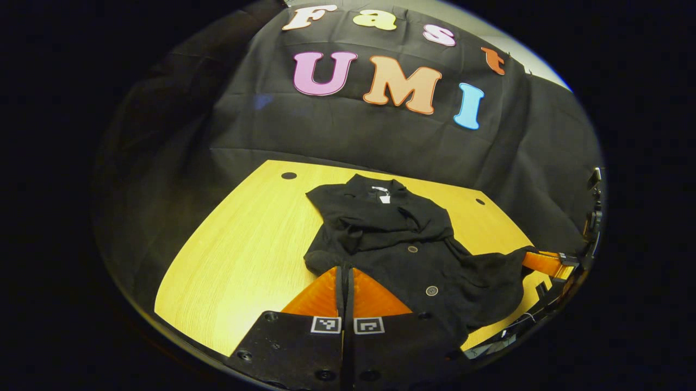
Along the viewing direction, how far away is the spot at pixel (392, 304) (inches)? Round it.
3 in
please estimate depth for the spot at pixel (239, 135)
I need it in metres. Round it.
0.70 m
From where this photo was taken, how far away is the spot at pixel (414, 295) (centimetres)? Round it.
22 cm
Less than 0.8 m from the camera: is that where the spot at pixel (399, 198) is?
yes
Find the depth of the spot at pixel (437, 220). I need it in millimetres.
384 mm
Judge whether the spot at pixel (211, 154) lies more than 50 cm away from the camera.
yes
